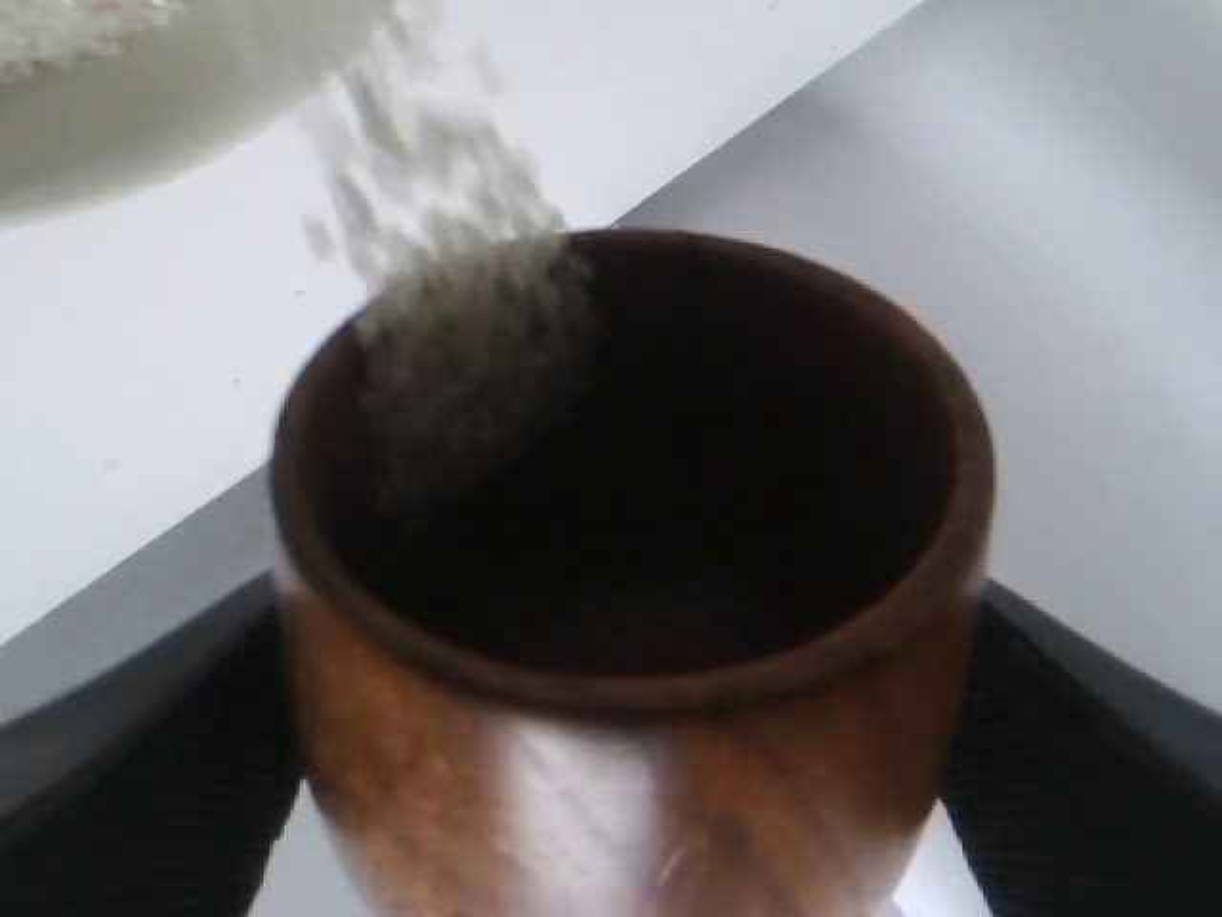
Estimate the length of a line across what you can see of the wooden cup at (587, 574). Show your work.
Real size ≈ 6.2 cm
Opposite edges: (277, 574), (982, 574)
Size in pixels = 982 - 277 = 705 px
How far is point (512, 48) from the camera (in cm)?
27.1
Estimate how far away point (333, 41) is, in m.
0.155
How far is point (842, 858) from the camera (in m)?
0.083
